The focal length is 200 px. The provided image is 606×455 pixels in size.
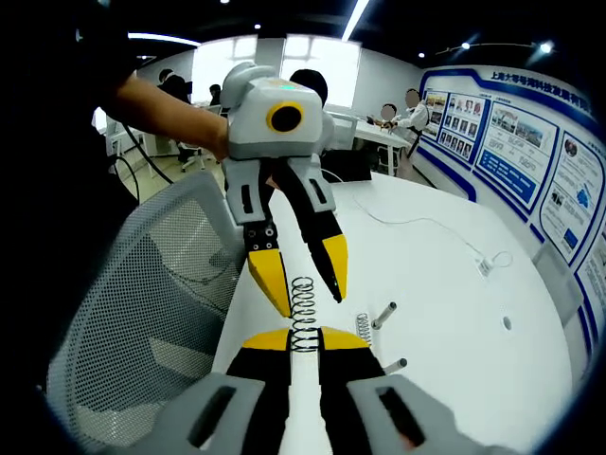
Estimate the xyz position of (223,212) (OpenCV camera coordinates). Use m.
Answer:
(-0.138, -0.037, 0.314)

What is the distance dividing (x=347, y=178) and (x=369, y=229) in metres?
0.27

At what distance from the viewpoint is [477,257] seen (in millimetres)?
425

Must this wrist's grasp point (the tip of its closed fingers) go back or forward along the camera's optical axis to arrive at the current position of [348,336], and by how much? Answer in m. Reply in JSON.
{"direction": "back", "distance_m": 0.036}

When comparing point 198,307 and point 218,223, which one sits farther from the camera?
point 218,223

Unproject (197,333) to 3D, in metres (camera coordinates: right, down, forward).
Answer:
(-0.166, 0.150, 0.246)

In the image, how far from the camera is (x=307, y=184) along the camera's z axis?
0.523ft

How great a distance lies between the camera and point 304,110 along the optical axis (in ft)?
0.41

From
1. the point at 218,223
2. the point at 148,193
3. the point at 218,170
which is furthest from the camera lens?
the point at 218,170

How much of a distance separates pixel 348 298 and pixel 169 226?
0.940ft

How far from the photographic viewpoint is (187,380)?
19.7 cm

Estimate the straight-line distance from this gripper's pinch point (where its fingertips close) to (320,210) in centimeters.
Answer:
8.6

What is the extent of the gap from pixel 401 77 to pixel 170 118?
495.7cm

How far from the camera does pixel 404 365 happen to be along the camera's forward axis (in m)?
0.17

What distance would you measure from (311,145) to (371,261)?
276 millimetres

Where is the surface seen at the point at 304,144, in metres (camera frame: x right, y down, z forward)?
(-0.002, -0.076, 0.156)

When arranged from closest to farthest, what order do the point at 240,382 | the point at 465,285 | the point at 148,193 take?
the point at 240,382
the point at 465,285
the point at 148,193

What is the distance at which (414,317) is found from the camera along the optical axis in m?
0.28

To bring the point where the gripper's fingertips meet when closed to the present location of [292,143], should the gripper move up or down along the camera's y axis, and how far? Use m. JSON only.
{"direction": "up", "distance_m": 0.137}

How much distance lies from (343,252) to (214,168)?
9.554 feet

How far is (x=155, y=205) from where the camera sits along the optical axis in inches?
7.96

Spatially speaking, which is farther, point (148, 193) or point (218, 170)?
point (218, 170)

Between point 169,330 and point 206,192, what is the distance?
0.695 ft

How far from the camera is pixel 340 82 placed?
3.36 m

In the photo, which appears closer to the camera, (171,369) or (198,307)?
(171,369)

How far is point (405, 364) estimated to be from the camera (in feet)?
0.55

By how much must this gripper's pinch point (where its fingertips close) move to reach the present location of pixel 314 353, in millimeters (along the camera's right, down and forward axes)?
(7, 91, 101)
